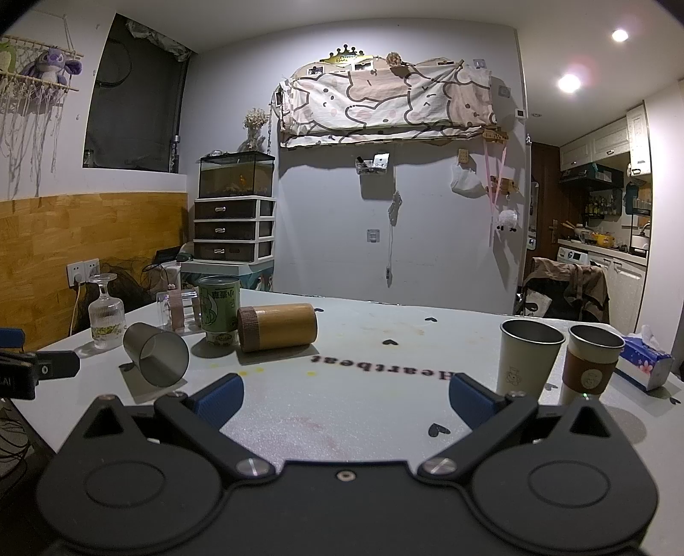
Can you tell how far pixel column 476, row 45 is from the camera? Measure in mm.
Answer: Roughly 1018 mm.
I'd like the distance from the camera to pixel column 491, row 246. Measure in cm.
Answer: Roughly 123.5 cm.
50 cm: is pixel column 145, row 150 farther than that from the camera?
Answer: Yep.
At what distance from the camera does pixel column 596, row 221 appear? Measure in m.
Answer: Roughly 2.550 m.
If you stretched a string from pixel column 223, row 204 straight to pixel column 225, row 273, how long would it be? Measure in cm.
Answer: Roughly 29.8 cm.
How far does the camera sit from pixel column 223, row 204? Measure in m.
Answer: Roughly 1.235 m.
